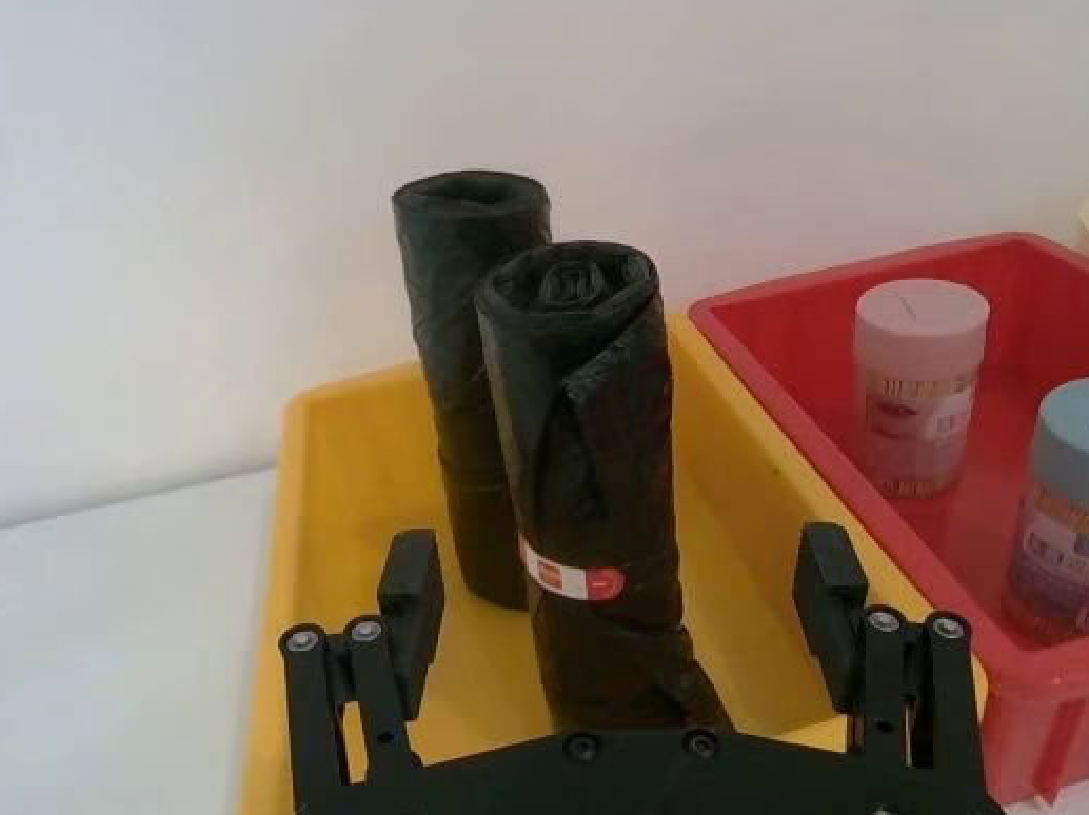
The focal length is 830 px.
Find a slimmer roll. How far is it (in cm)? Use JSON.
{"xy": [569, 312], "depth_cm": 17.0}
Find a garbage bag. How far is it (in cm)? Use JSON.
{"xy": [462, 220], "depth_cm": 24.2}
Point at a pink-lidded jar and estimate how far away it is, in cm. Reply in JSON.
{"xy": [921, 325], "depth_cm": 32.1}
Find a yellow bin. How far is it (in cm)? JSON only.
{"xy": [359, 483], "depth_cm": 39.4}
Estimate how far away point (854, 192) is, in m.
0.446
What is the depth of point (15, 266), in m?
0.368
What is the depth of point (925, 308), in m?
0.330
